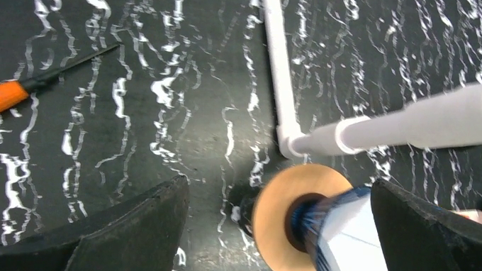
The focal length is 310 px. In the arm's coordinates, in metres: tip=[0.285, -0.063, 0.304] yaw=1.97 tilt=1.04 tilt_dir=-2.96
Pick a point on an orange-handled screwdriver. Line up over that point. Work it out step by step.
Orange-handled screwdriver: pixel (8, 92)
Spot straight below the gripper: (206, 182)
Gap right in the image ≈ -0.223 m
Gap up in the image ≈ 0.097 m
Image right, in the arm's axes = (cos(yaw), sin(yaw)) = (cos(1.97), sin(1.97)) = (-0.389, 0.921)
Image up, in the arm's axes = (-sin(yaw), cos(yaw)) = (-0.921, -0.389)
Move = gap right · image right + gap up · image up = -0.223 · (-0.389, 0.921) + 0.097 · (-0.921, -0.389) = (-0.003, -0.243) m
Goal = tip + move = (0.285, -0.063) + (-0.003, -0.243) = (0.282, -0.306) m
Distance to move = √((-0.003)² + (-0.243)²) = 0.243 m
Already lined up (within 0.02 m)? 0.243 ≥ 0.02, so no
